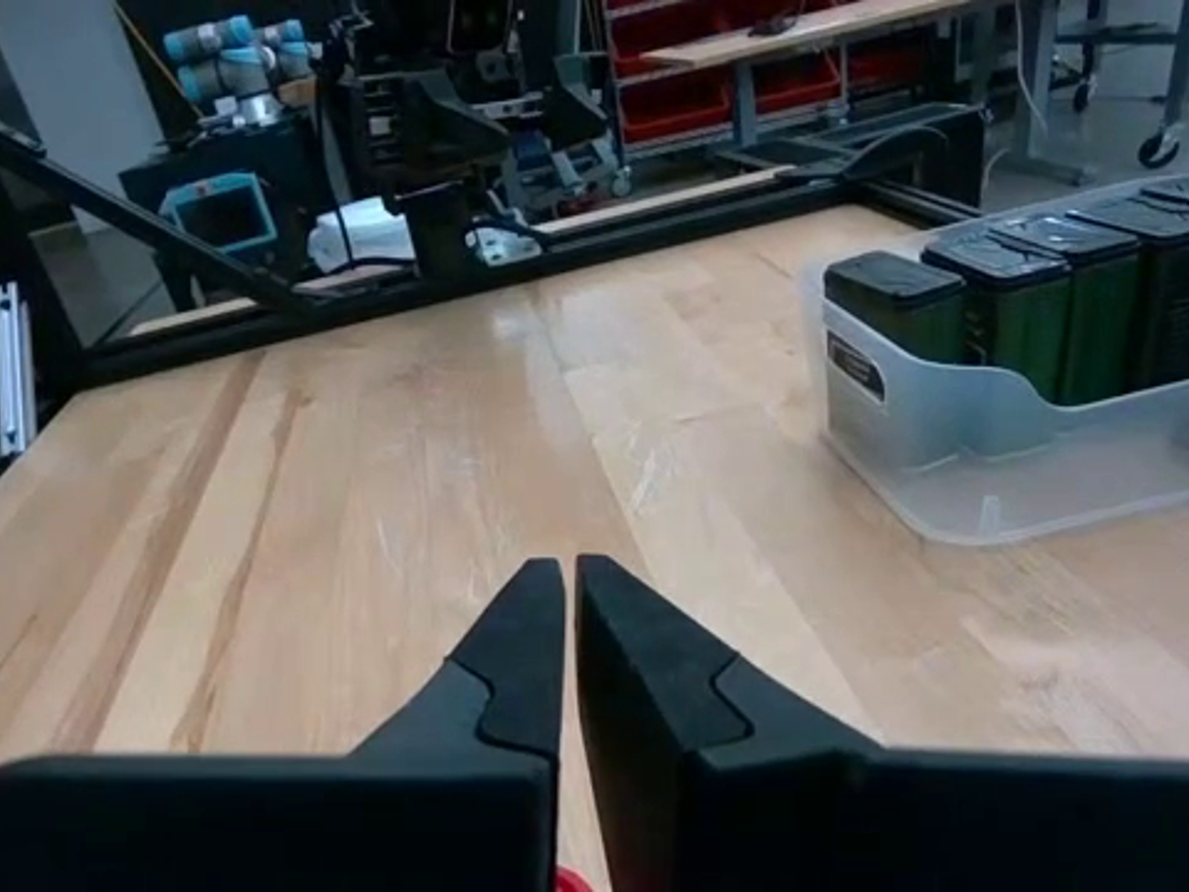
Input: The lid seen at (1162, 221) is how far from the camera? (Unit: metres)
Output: 0.322
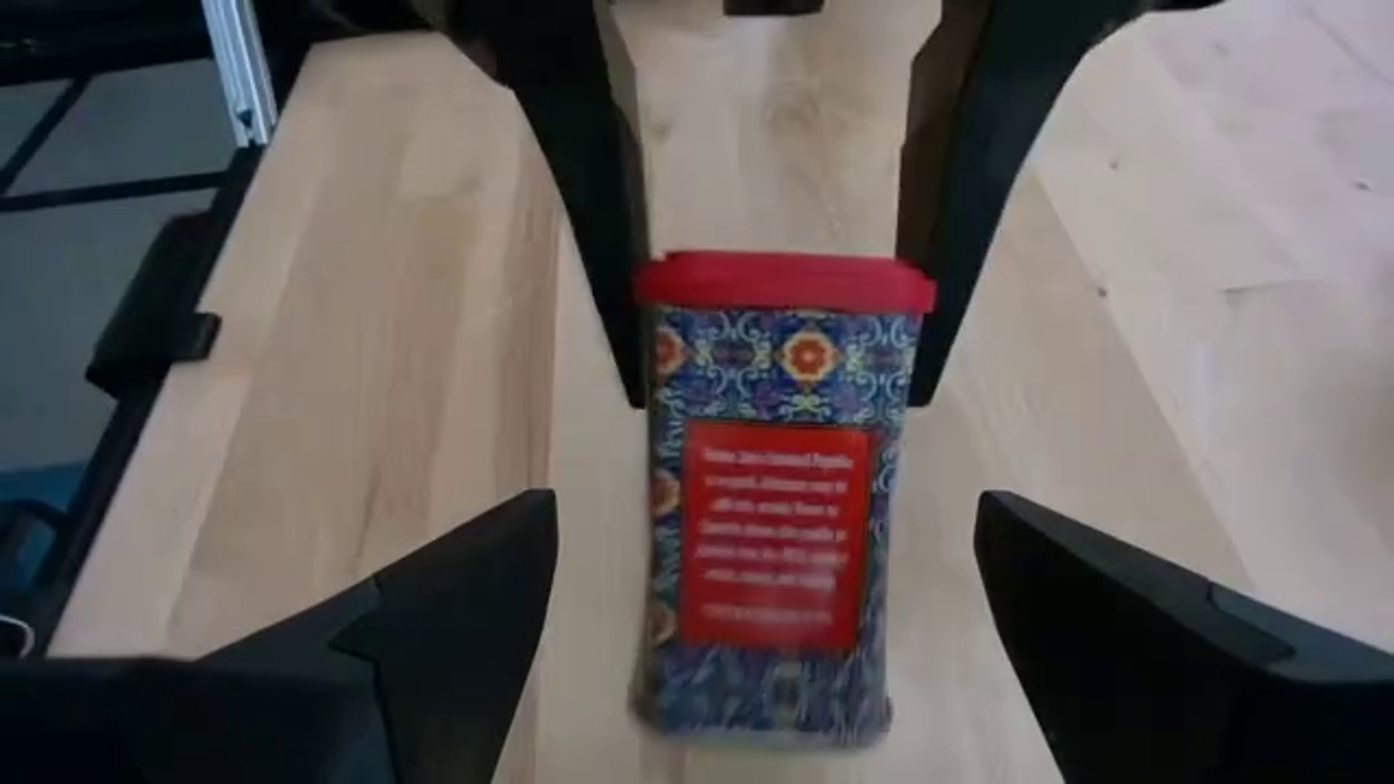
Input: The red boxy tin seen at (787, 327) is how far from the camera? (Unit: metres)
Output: 0.105
